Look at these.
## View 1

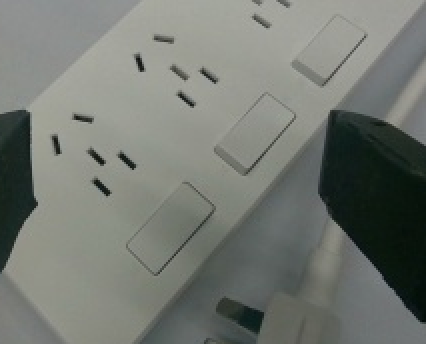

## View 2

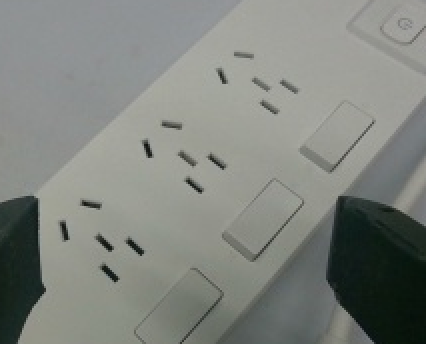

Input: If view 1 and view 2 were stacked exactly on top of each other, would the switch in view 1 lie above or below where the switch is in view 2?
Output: above
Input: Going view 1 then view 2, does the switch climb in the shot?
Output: no
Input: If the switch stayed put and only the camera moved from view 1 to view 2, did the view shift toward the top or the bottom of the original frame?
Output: the top
